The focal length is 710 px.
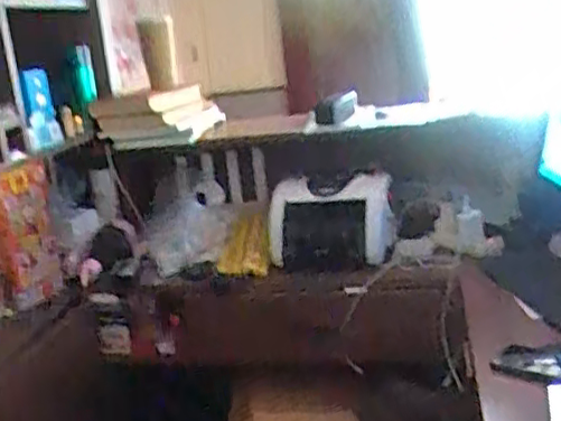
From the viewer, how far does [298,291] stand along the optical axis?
162.2 cm

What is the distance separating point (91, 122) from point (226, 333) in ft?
1.99

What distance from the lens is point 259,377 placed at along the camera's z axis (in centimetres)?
153.6

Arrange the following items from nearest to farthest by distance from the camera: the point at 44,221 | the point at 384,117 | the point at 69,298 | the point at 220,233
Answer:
1. the point at 44,221
2. the point at 69,298
3. the point at 220,233
4. the point at 384,117

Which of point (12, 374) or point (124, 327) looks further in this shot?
point (124, 327)

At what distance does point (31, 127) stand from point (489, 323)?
975mm

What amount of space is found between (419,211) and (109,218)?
2.579ft

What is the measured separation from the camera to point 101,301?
1.59m

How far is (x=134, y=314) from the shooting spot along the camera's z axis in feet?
5.36

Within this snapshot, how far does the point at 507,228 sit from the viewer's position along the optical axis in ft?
5.21

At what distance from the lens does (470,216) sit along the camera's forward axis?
152.6 cm

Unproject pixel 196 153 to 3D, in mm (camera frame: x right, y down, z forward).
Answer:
(-224, -151, 1882)

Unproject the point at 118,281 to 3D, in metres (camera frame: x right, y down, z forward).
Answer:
(-0.366, 0.160, 1.581)

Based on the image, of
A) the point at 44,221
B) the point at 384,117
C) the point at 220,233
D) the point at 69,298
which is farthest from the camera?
the point at 384,117

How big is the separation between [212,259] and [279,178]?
0.26 metres

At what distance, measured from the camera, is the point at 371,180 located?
1675mm

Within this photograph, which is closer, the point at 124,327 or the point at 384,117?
the point at 124,327

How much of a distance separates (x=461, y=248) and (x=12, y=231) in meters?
0.95

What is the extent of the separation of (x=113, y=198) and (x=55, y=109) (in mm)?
300

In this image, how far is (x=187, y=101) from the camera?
6.130 ft

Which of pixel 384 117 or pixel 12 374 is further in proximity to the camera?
pixel 384 117

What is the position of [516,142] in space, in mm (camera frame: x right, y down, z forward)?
(542, -155, 1641)

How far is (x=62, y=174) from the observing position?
1.71m
